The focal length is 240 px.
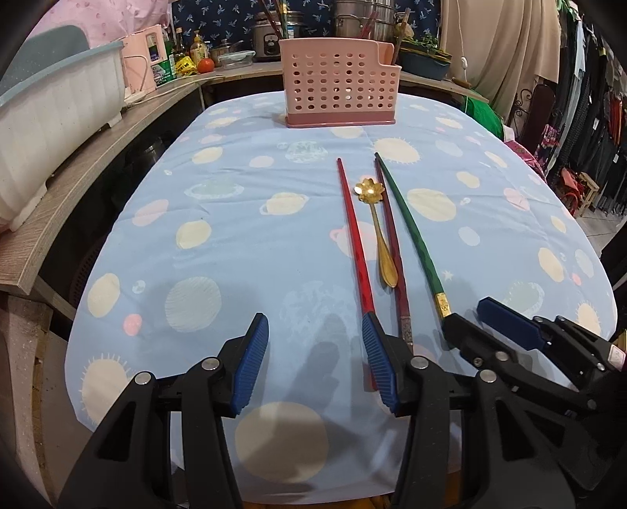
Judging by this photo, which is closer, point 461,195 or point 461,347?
point 461,347

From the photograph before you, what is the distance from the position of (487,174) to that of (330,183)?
236mm

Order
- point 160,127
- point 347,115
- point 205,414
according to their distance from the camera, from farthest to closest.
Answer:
point 160,127 > point 347,115 > point 205,414

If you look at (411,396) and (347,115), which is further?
(347,115)

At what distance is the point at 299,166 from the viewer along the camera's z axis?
0.858 feet

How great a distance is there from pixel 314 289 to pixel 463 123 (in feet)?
1.675

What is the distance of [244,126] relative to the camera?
0.352 metres

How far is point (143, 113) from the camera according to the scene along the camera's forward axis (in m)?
0.310

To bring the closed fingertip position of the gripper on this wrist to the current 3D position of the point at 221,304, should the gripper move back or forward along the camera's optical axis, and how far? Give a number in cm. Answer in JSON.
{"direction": "forward", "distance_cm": 2.7}

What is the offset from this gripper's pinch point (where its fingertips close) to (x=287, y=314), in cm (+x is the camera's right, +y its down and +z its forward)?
(-1.7, 0.5, 2.3)

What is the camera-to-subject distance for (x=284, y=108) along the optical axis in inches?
16.04

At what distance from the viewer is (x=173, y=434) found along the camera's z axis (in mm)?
97

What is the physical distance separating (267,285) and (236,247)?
0.151ft

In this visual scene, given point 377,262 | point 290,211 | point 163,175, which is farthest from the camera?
point 163,175

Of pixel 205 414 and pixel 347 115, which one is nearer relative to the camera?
pixel 205 414

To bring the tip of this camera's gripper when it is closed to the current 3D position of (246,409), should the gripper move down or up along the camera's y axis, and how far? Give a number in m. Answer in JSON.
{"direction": "down", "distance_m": 0.055}

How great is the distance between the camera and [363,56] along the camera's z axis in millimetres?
257

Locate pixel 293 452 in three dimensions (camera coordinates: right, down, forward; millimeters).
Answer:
(-12, 109, 99)

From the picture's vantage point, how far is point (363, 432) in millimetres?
106

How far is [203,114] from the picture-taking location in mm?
445

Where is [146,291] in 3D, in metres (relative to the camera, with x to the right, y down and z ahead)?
(-0.138, 0.031, 0.162)

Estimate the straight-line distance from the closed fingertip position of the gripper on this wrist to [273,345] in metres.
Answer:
0.035

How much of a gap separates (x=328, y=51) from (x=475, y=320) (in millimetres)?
359

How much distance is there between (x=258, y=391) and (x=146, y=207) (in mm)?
239

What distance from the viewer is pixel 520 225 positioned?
0.669ft

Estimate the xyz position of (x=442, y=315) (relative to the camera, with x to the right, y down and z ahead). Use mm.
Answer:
(88, 42, 145)

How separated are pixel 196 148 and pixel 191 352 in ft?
0.983
